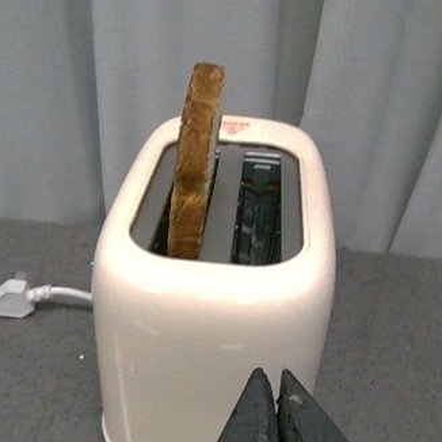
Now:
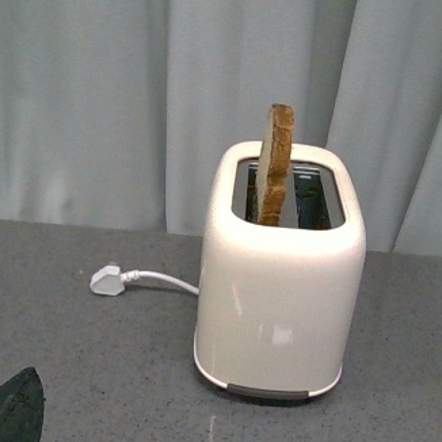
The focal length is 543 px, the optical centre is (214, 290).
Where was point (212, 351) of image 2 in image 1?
[119, 423]
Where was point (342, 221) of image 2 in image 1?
[299, 247]
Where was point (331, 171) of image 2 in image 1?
[297, 160]
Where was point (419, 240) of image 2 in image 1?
[423, 238]
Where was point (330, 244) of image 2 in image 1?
[276, 285]
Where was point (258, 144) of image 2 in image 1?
hidden
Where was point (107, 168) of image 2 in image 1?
[27, 147]
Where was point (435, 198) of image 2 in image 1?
out of view
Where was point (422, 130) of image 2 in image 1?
[429, 99]
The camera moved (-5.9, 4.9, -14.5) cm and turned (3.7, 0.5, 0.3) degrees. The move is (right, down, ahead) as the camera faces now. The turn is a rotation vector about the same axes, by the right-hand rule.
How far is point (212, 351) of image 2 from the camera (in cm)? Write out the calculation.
Same point in image 1: (119, 423)
Lens distortion: small
Without the rotation = (119, 423) rotated by (-3.7, -0.5, -0.3) degrees = (113, 462)
Disparity in y = 462 - 351 = 111 px
Pixels from centre = 462 - 290 = 172 px
Depth = (focal length * move down - pixels from centre * move ahead) / disparity = (543 * 4.9 - 172 * (-14.5)) / 111 = (2660.7 - (-2494)) / 111 = 5154.7 / 111 = 46.4 cm
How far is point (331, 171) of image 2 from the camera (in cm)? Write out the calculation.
Same point in image 1: (297, 160)
Lens distortion: small
Without the rotation = (297, 160) rotated by (-3.7, -0.5, -0.3) degrees = (291, 196)
Disparity in x = 291 - 331 = -40 px
Pixels from centre = 291 - 214 = 77 px
Depth = (focal length * move right - pixels from centre * move ahead) / disparity = (543 * (-5.9) - 77 * (-14.5)) / (-40) = (-3203.7 - (-1116.5)) / (-40) = -2087.2 / (-40) = 52.2 cm
